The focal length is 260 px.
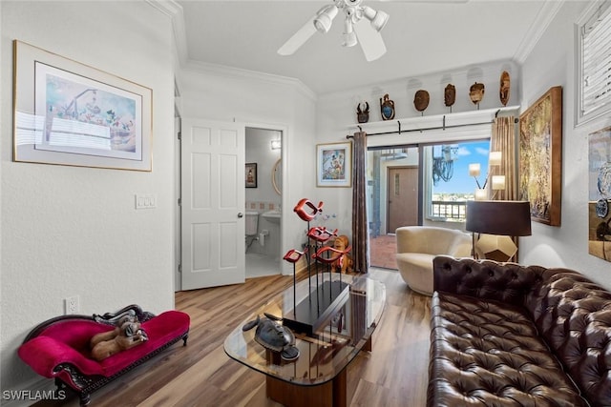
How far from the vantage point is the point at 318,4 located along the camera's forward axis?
88.5 inches

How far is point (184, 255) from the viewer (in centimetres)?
324

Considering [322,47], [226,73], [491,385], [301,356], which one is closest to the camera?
[491,385]

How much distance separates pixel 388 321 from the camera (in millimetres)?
2518

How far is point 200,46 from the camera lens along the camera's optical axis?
2928 millimetres

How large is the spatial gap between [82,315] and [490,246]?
3548 millimetres

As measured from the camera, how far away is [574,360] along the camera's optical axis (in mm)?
1196

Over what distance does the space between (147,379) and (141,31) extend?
8.63 ft

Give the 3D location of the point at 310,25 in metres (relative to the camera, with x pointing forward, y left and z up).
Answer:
(1.64, -0.03, 1.12)

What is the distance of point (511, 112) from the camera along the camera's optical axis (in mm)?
3207

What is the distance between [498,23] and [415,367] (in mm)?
3158

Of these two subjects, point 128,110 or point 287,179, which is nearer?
point 128,110

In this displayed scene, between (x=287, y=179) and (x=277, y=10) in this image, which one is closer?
(x=277, y=10)

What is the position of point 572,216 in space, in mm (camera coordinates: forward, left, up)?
(1877, -1916, -96)

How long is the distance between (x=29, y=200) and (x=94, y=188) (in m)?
0.35

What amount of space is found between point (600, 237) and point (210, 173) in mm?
3530

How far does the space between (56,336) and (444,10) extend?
382 cm

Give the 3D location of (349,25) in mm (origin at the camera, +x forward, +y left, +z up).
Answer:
(1628, -276, 1112)

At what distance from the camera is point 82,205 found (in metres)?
1.81

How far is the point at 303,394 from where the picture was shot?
1.46 m

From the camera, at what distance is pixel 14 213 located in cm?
152

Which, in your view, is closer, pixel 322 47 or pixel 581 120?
pixel 581 120

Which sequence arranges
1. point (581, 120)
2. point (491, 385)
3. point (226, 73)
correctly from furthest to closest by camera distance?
point (226, 73) > point (581, 120) > point (491, 385)
